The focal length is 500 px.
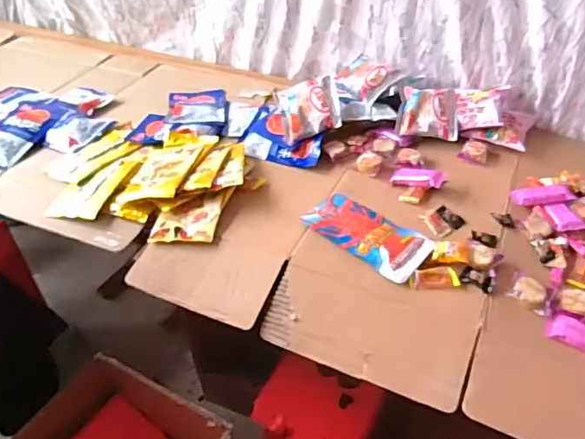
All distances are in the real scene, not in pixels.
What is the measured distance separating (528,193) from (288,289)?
433 mm

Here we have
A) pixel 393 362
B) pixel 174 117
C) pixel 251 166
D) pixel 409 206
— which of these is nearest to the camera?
pixel 393 362

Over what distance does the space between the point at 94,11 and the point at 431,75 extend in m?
0.893

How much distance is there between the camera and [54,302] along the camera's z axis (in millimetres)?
1272

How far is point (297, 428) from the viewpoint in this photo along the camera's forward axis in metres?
0.924

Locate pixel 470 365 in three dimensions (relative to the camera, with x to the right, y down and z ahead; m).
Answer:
(0.226, 0.181, 0.646)

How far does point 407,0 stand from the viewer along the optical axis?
93.6 centimetres

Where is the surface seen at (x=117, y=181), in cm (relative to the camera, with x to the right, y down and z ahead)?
(-30.0, -7.0, 90.3)

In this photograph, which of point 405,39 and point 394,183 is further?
point 405,39

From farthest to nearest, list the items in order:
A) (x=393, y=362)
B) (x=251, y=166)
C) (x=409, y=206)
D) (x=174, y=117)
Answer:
(x=174, y=117) → (x=251, y=166) → (x=409, y=206) → (x=393, y=362)

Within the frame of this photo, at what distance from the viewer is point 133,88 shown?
1.151 metres

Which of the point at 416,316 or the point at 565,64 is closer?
the point at 416,316

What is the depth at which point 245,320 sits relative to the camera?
0.721 m

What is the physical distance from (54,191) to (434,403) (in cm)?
70.0

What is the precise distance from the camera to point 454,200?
829mm

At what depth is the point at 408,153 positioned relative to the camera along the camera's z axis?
0.901m

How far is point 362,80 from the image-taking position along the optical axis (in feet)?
3.157

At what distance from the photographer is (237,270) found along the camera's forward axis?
763 mm

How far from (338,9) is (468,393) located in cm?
76.4

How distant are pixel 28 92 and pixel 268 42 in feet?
1.812

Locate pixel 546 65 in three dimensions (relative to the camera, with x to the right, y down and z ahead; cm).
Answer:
(48.2, -29.1, 88.9)

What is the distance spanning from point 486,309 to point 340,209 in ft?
0.891
